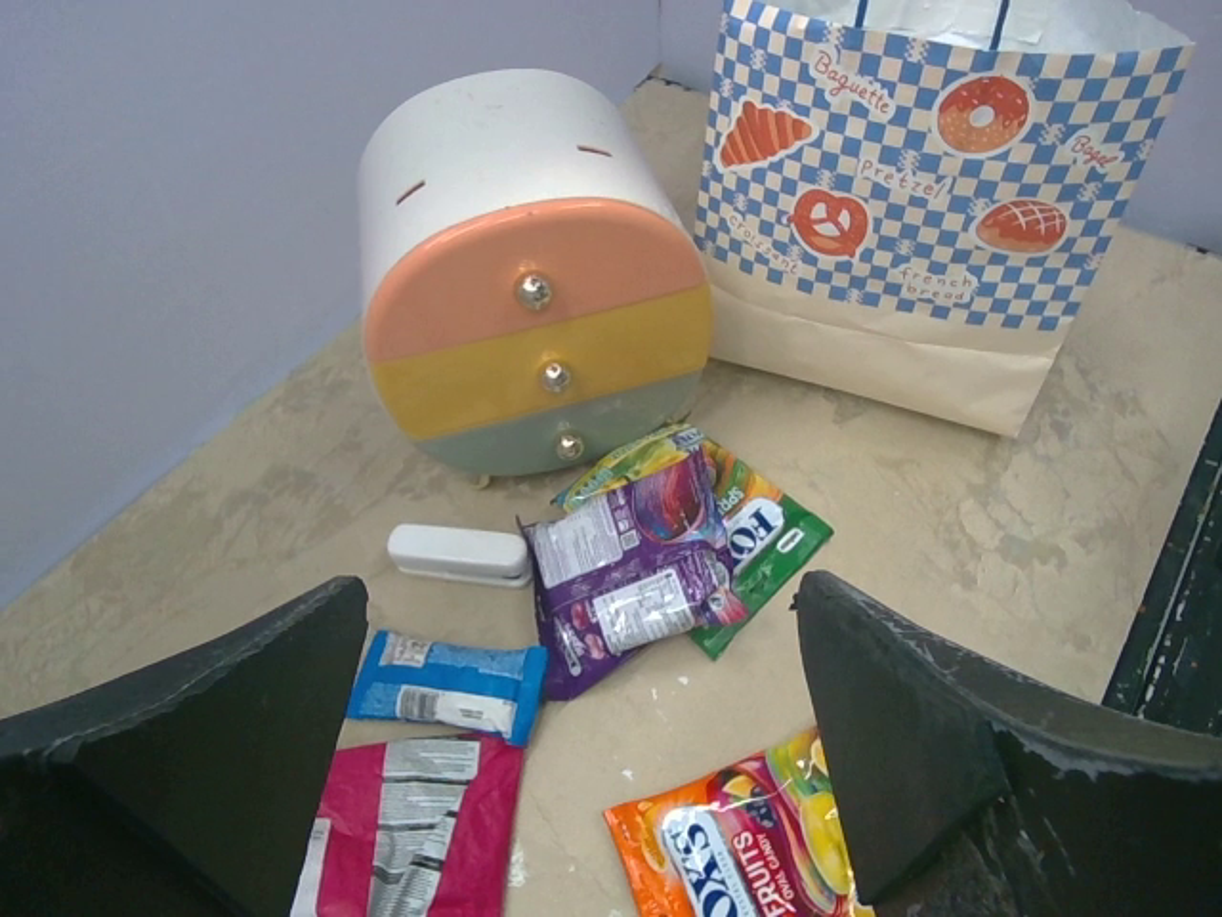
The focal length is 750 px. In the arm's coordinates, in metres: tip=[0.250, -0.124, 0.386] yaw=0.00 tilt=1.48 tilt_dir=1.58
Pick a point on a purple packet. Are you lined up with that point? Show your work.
Purple packet: at (631, 572)
Going straight down, the gripper lands at: (665, 873)
Error right in the image ~ -0.015 m
Error up in the image ~ 0.178 m
Image right, in the arm's axes = (cos(yaw), sin(yaw)) = (cos(0.00), sin(0.00)) = (1.000, 0.000)
Image up, in the arm's axes = (-sin(yaw), cos(yaw)) = (0.000, 1.000)
Move = error right * image right + error up * image up = -0.015 * (1.000, 0.000) + 0.178 * (0.000, 1.000) = (-0.015, 0.178) m
New position = tip + move = (0.250, -0.124) + (-0.015, 0.178) = (0.235, 0.054) m
Distance to move = sqrt((-0.015)**2 + 0.178**2) = 0.179 m
Lined up (within 0.02 m)? 0.179 >= 0.02, so no
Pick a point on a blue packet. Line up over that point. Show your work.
Blue packet: at (478, 688)
Going straight down, the gripper lands at: (665, 873)
Error right in the image ~ -0.118 m
Error up in the image ~ 0.107 m
Image right, in the arm's axes = (cos(yaw), sin(yaw)) = (cos(0.00), sin(0.00)) = (1.000, 0.000)
Image up, in the arm's axes = (-sin(yaw), cos(yaw)) = (0.000, 1.000)
Move = error right * image right + error up * image up = -0.118 * (1.000, 0.000) + 0.107 * (0.000, 1.000) = (-0.118, 0.107) m
New position = tip + move = (0.250, -0.124) + (-0.118, 0.107) = (0.132, -0.017) m
Distance to move = sqrt((-0.118)**2 + 0.107**2) = 0.159 m
Lined up to begin with (within 0.02 m)? 0.159 >= 0.02, so no
